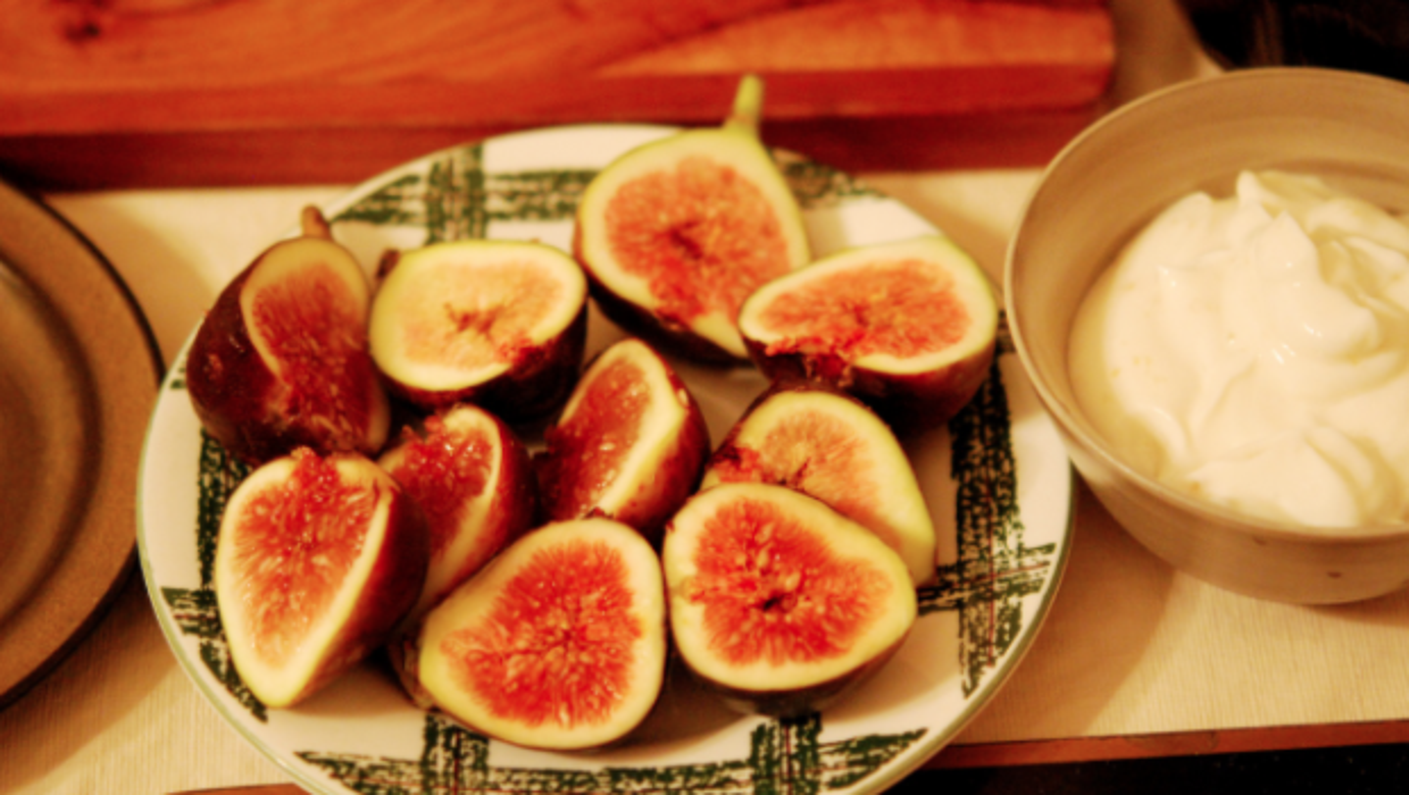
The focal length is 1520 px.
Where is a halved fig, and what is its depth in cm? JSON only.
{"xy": [689, 232], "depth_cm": 31.8}
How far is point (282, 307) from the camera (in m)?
0.290
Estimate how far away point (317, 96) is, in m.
0.336
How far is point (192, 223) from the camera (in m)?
0.342
